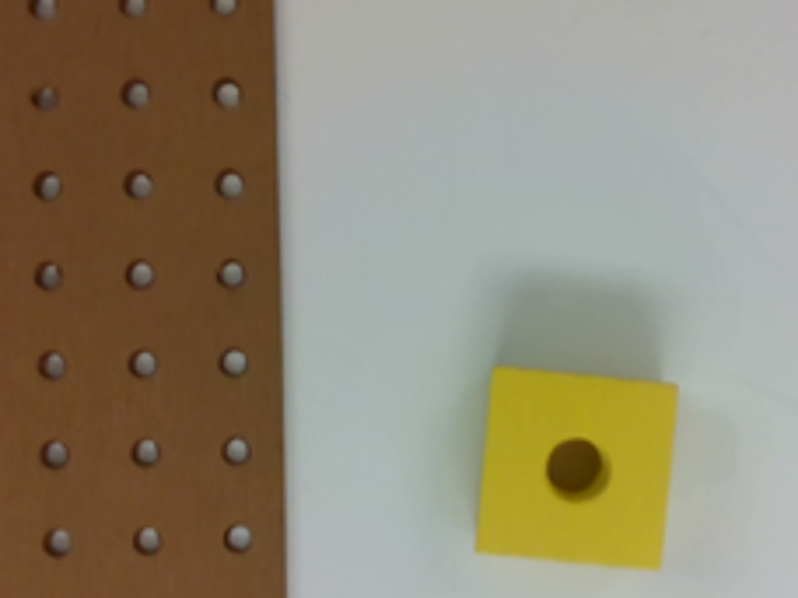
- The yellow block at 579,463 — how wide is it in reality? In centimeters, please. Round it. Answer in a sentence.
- The yellow block at 579,463 is roughly 5 cm across.
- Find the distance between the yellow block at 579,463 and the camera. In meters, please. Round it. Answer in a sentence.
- The distance between the lens and the yellow block at 579,463 is 0.29 m.
